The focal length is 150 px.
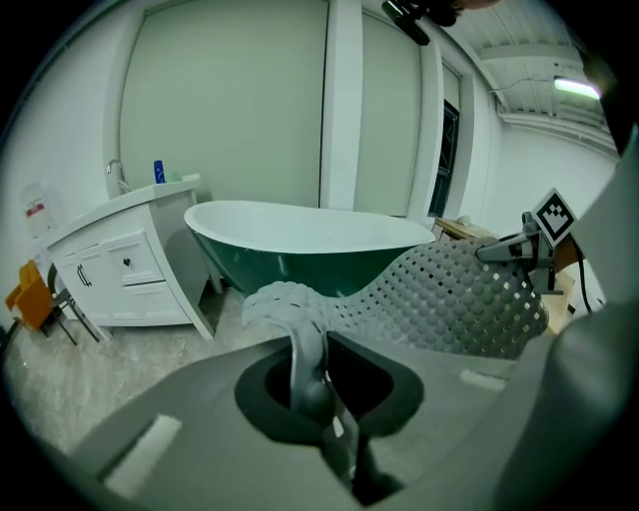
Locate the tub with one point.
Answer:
[310, 235]

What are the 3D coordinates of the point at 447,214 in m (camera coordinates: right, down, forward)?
(1.598, -0.538, 1.547)

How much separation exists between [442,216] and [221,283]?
2598 mm

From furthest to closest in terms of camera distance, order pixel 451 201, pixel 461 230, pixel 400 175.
1. pixel 451 201
2. pixel 400 175
3. pixel 461 230

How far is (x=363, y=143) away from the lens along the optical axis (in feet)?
3.173

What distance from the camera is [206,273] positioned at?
3.165 feet

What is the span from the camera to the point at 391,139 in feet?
3.287

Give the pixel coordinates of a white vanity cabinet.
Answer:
(125, 264)

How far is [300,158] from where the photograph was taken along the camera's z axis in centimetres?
92.6

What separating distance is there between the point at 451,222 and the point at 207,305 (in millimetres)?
2205

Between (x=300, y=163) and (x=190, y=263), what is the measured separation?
946 millimetres

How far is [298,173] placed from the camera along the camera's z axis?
0.972 meters

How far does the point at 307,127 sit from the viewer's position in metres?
0.832

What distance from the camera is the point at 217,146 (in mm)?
704

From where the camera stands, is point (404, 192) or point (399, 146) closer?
point (399, 146)

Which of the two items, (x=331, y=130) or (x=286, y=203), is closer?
(x=331, y=130)

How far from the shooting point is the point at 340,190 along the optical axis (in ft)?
3.252

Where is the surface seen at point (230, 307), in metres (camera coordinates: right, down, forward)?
(-0.718, 0.406, 1.049)

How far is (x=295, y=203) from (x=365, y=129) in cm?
79.1
